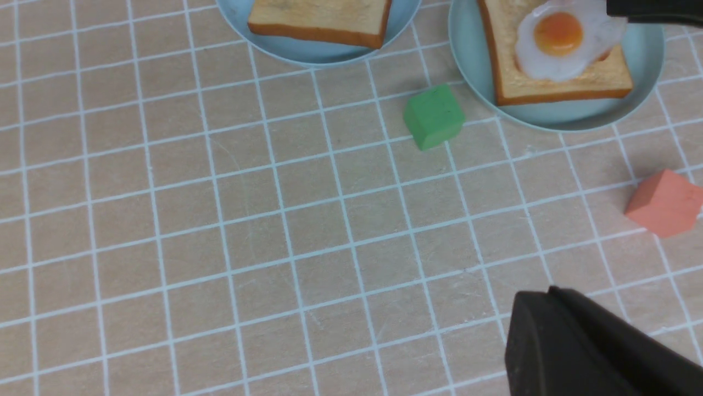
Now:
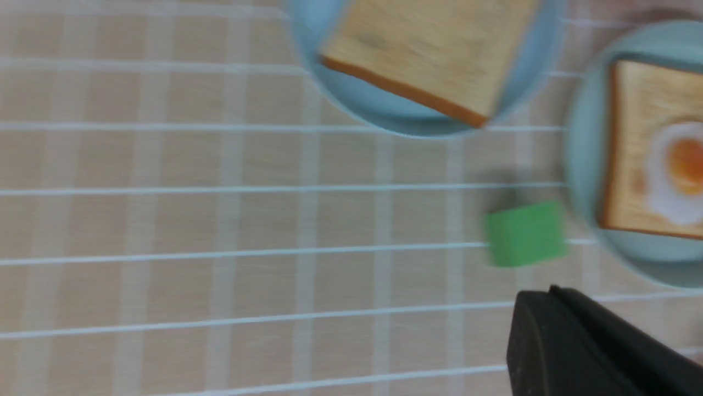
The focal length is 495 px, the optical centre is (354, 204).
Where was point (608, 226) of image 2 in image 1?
[502, 101]
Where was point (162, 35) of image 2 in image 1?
[140, 41]
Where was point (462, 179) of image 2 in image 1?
[381, 93]
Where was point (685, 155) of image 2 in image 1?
[548, 28]
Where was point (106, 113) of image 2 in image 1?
[108, 100]
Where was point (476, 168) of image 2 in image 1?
[392, 82]
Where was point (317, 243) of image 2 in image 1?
[279, 158]
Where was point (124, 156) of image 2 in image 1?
[126, 126]
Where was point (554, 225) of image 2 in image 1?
[451, 99]
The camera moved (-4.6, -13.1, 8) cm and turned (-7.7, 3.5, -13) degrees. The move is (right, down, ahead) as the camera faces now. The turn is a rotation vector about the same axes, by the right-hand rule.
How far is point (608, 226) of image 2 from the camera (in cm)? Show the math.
Same point in image 1: (502, 101)
Lens distortion: small
With the camera's turn undone = (502, 101) rotated by (7.7, -3.5, 13) degrees = (501, 66)
Disparity in y = 66 - 226 = -160 px
Pixels from centre = 66 - 204 = -138 px
Depth = (focal length × move down - pixels from centre × move ahead) / disparity = (495 × (-13.1) - (-138) × 8) / (-160) = (-6484.5 - (-1104)) / (-160) = -5380.5 / (-160) = 33.6 cm
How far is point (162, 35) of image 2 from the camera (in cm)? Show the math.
Same point in image 1: (140, 41)
Lens distortion: small
With the camera's turn undone = (140, 41) rotated by (7.7, -3.5, 13) degrees = (143, -95)
Disparity in y = -95 - 35 = -130 px
Pixels from centre = -95 - 204 = -299 px
Depth = (focal length × move down - pixels from centre × move ahead) / disparity = (495 × (-13.1) - (-299) × 8) / (-130) = (-6484.5 - (-2392)) / (-130) = -4092.5 / (-130) = 31.5 cm
